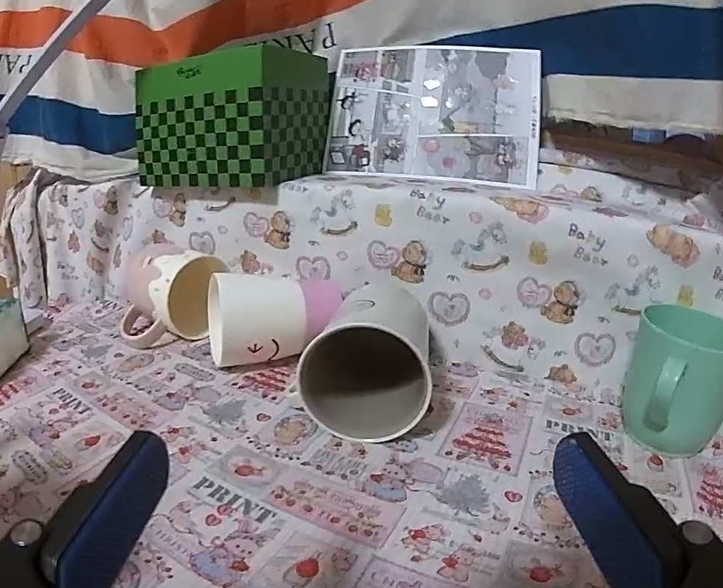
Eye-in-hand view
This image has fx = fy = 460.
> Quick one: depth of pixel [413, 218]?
Roughly 371mm
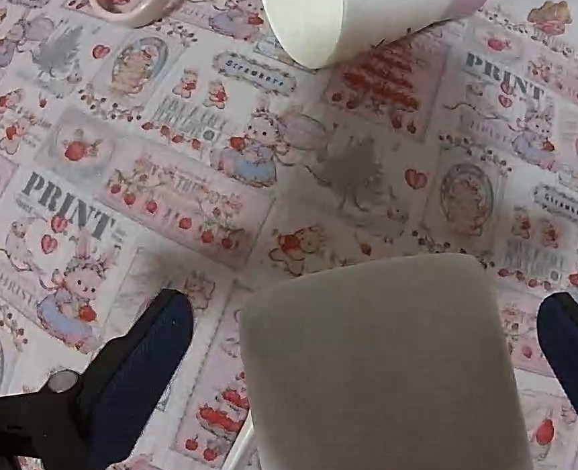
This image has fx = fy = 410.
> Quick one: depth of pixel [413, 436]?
Roughly 78mm
